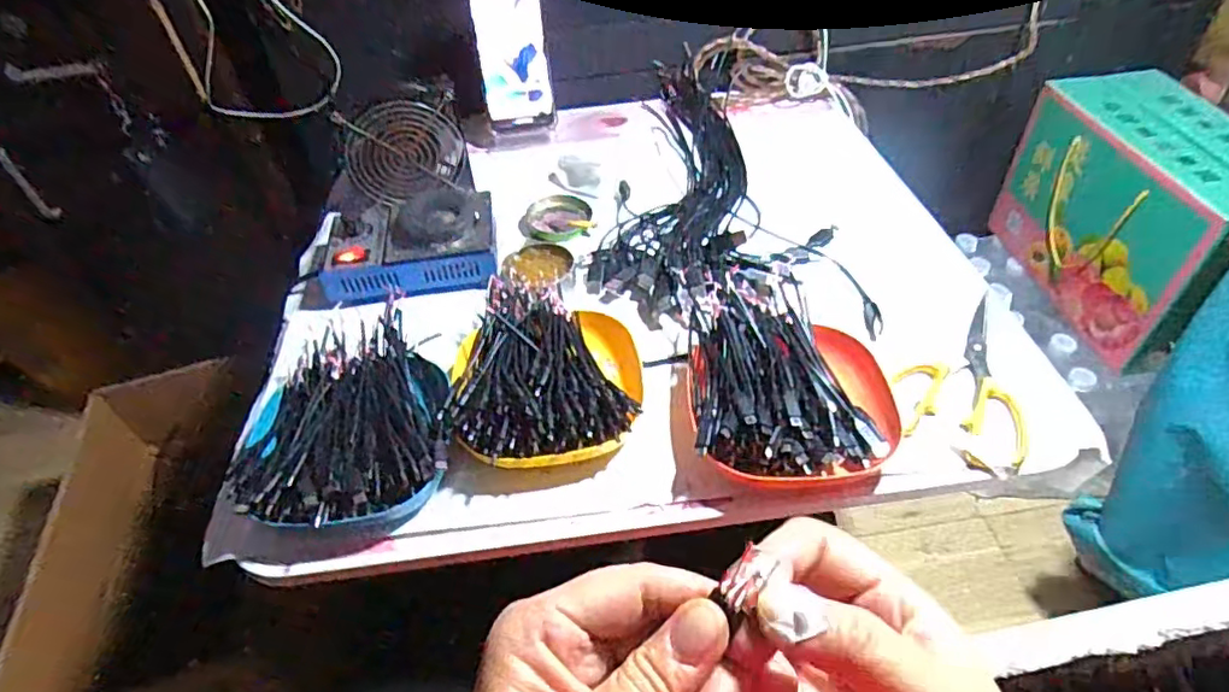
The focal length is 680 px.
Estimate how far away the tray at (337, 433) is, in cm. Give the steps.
Edge pixels: (229, 469), (445, 469)
Actual size ≈ 14.9 cm
Size in the image = 445 - 229 = 216 px
Depth = focal length × actual size / size in the image = 680 × 14.9 / 216 = 46.9 cm
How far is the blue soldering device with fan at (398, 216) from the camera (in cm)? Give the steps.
Edge pixels: (402, 99), (402, 296)
Actual size ≈ 18.3 cm
Size in the image = 296 - 99 = 197 px
Depth = focal length × actual size / size in the image = 680 × 18.3 / 197 = 63.2 cm
